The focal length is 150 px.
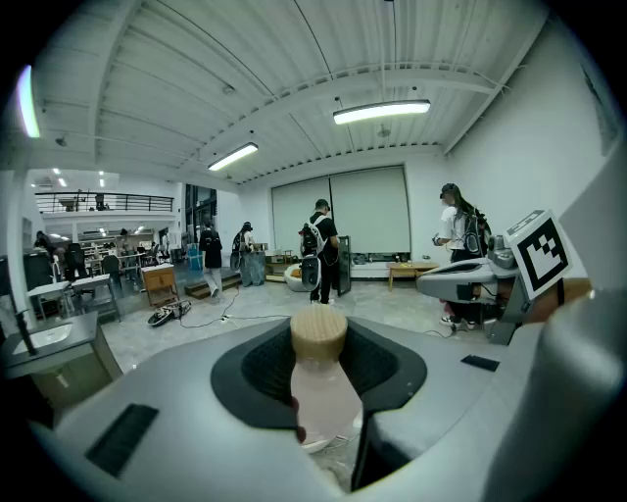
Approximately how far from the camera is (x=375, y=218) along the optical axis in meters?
3.361

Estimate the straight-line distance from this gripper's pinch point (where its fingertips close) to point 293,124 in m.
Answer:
2.869

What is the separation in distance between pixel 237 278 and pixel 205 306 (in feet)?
5.013

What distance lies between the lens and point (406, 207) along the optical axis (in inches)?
121.27

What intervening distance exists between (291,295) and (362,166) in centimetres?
332.2

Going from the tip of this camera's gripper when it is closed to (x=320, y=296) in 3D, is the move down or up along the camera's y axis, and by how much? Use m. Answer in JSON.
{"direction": "down", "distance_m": 0.792}

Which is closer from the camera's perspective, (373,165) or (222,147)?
(222,147)

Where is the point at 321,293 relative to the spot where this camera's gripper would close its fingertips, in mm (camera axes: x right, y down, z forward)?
(121, 689, 2152)

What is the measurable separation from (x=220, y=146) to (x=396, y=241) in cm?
426.3

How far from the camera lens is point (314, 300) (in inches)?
94.07

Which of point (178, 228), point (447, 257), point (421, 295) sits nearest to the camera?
point (421, 295)

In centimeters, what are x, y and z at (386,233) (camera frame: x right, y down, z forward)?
(172.6, -30.0, 329.5)

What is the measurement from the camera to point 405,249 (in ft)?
10.382

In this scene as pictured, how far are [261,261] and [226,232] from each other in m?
2.264

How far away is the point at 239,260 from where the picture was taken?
3496 mm

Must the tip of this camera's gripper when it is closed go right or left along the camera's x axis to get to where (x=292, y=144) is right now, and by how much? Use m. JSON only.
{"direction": "left", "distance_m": 0.441}

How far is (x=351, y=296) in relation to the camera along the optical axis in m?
2.604

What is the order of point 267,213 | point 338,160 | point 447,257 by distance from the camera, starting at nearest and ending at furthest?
point 447,257 → point 338,160 → point 267,213

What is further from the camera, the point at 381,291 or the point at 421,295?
the point at 381,291

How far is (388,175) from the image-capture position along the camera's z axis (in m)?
3.155

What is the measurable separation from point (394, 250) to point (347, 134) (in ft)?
8.917

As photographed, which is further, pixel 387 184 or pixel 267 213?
pixel 267 213

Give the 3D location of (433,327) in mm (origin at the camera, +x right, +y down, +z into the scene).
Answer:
(1443, 983, 1361)

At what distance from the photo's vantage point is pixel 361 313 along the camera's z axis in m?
1.992

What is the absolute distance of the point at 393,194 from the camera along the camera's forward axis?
3160mm

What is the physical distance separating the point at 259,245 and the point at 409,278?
394.7cm

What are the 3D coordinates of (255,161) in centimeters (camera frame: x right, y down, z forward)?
(-140.2, -205.1, 314.3)
